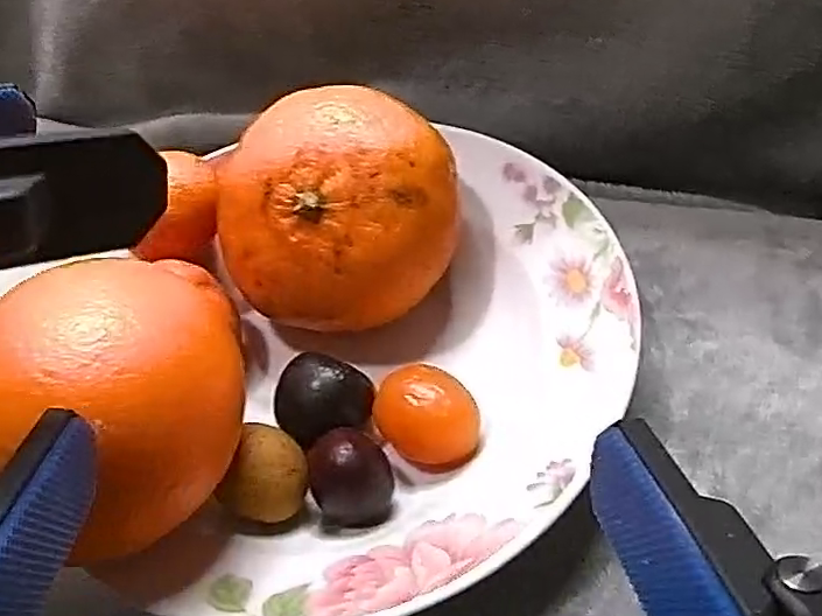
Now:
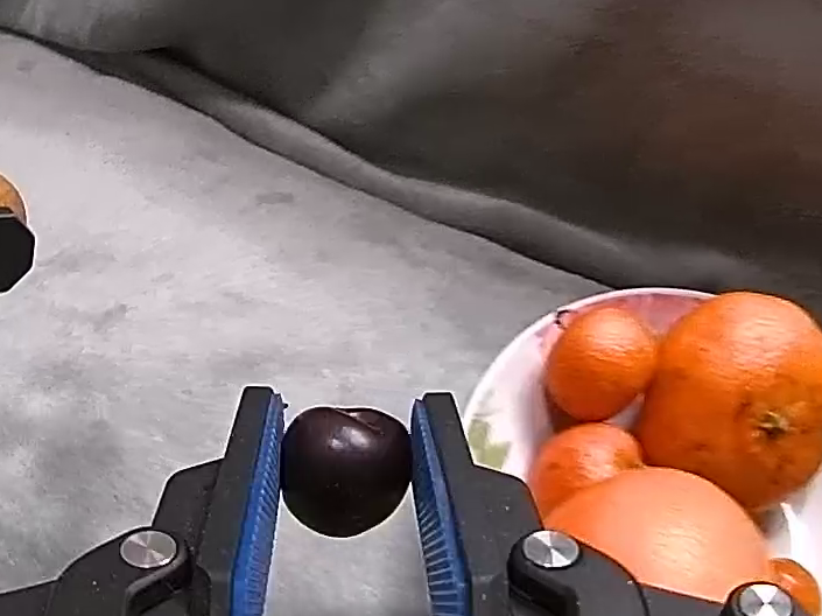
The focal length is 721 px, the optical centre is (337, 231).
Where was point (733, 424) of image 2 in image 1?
[264, 218]
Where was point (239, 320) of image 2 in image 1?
out of view
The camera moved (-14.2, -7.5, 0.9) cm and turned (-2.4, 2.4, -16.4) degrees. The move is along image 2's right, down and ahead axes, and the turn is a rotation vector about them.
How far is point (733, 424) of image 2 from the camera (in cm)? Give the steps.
In image 1: (264, 218)
Lens distortion: too large to triangulate
Depth by eye ≈ 18.4 cm
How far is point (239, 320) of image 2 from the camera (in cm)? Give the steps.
In image 1: out of view, so can't triangulate
Depth by eye ≈ 26.8 cm
